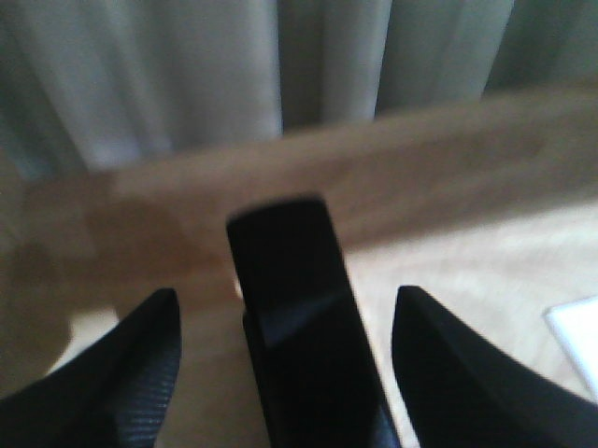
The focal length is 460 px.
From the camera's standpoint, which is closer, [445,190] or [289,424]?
[289,424]

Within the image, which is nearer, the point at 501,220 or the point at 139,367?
the point at 139,367

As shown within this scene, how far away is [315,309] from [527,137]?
0.654ft

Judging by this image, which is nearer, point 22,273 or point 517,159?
point 22,273

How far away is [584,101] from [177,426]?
301mm

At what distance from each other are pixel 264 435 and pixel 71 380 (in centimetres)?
13.2

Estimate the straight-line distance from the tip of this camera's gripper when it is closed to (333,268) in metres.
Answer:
0.038

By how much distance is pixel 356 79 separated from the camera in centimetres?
33.1

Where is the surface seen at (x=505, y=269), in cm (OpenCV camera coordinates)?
(10.8, 3.3, 22.6)

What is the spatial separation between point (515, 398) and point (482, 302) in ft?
0.507

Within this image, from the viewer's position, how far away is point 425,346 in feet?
0.353

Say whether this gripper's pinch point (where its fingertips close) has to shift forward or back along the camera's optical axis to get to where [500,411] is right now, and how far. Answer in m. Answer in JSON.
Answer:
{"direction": "back", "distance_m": 0.046}

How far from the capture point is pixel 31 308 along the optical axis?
223 mm

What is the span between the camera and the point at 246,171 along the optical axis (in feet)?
0.883

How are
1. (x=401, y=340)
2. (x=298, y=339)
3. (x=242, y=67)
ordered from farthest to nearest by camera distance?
(x=242, y=67)
(x=298, y=339)
(x=401, y=340)

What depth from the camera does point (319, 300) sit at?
0.151 m

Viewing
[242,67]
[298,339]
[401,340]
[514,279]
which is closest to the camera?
[401,340]

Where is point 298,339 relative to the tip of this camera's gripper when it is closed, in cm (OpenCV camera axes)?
(0.4, 1.4, 2.6)

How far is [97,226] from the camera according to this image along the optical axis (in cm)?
25.0

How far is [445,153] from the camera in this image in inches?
10.65

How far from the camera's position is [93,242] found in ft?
0.799

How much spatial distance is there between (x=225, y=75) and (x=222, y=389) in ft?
0.653

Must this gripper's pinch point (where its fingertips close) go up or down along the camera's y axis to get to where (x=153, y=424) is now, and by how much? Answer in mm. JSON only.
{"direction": "down", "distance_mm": 19}

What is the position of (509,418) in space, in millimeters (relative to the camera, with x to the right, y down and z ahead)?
(35, 34, 71)

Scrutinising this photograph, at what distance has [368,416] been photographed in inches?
5.41

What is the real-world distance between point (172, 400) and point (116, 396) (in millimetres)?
124

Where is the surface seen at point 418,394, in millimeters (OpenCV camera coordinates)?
(33, 47, 114)
